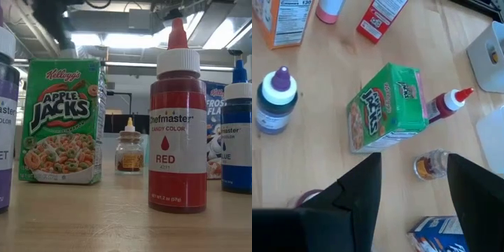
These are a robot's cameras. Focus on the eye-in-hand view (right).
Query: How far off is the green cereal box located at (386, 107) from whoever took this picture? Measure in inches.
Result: Its depth is about 9.5 in.
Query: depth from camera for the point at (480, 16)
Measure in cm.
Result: 63.0 cm, roughly.
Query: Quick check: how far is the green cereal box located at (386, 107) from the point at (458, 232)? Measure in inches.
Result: About 6.0 in apart.
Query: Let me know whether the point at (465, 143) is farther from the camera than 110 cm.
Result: no
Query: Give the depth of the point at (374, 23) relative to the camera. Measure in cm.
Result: Somewhere near 36.8 cm.
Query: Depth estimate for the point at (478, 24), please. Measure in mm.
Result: It's roughly 607 mm from the lens.
